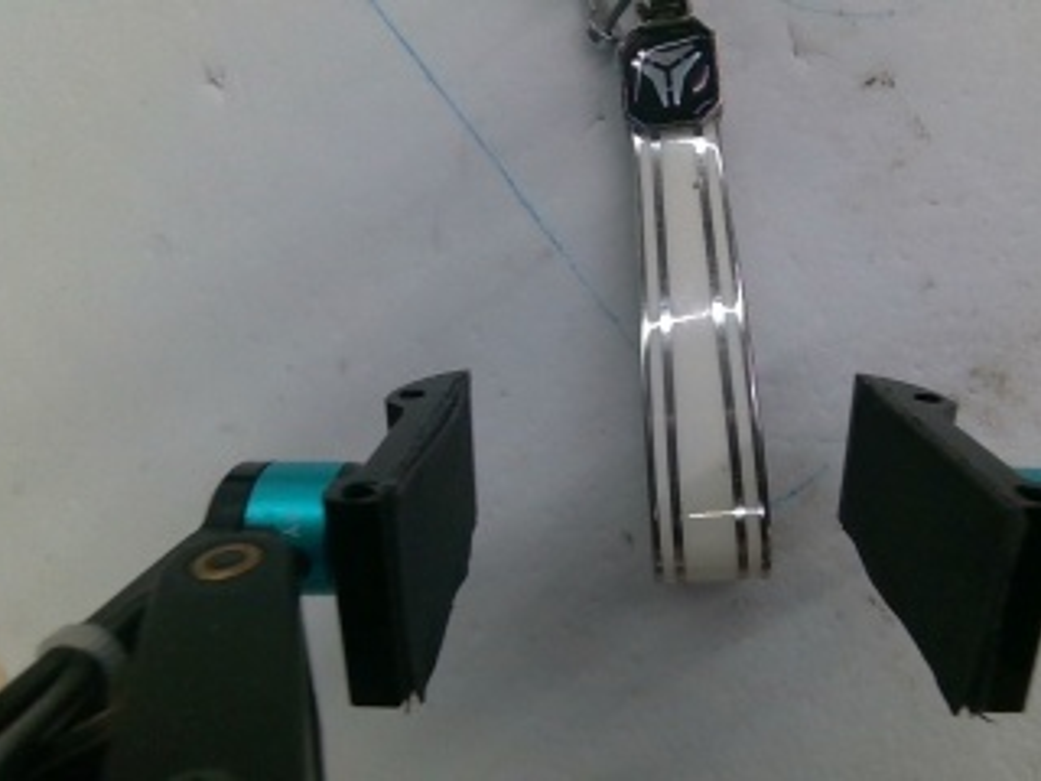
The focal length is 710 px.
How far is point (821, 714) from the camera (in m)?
0.121
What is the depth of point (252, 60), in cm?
13.1
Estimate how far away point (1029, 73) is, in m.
0.117
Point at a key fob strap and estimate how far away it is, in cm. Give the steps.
Location: (701, 424)
Opposite edges: (646, 293), (740, 286)
Size in pixels = sqrt((740 - 646)^2 + (293 - 286)^2) = 94 px
Actual size: about 1.5 cm
Distance = focal length * actual size / size in pixels = 710 * 1.5 / 94 = 11.3 cm
